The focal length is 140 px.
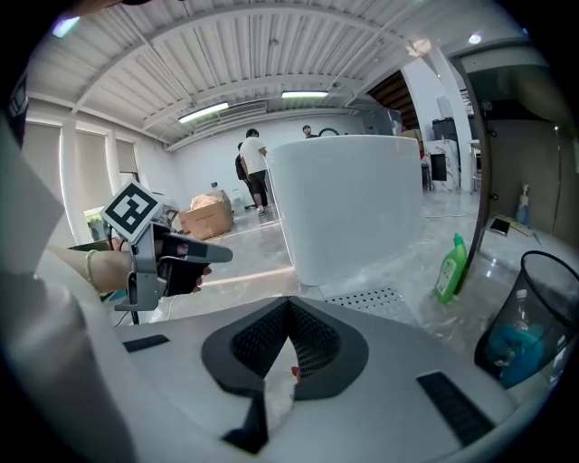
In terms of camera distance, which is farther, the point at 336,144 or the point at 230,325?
the point at 336,144

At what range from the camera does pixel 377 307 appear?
0.382 metres

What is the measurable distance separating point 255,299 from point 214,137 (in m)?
4.667

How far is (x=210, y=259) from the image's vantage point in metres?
0.183

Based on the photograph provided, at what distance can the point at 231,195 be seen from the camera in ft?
12.405

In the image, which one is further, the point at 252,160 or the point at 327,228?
the point at 252,160

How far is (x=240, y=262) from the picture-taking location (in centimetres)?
94.9

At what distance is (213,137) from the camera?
335.3 centimetres

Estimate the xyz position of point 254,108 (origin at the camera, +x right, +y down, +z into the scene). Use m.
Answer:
(-0.899, -3.289, 2.908)

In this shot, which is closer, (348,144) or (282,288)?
(348,144)

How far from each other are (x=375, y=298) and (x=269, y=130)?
461.5 cm

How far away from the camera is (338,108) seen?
3380 mm

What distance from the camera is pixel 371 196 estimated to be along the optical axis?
1.584 ft

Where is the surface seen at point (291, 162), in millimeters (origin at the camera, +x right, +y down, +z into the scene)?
(12, -218, 408)

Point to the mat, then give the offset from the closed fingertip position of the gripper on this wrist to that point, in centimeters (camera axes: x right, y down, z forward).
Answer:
(366,298), offset (29.5, 19.6, 32.2)

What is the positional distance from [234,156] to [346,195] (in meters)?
4.210

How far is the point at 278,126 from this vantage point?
11.657 ft

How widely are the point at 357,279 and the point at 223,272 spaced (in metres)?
0.816
